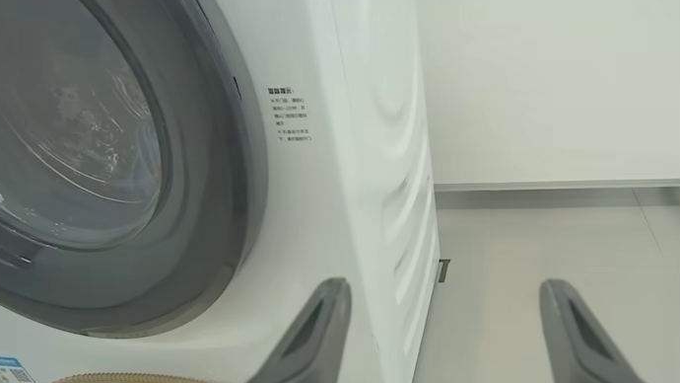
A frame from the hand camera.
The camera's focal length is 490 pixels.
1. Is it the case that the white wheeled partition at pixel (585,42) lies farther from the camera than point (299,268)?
yes
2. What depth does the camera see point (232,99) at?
16.3 inches
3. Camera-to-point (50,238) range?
23.1 inches
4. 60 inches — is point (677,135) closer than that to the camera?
yes
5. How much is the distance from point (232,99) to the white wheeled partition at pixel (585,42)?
31.0 inches
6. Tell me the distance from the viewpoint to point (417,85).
30.7 inches
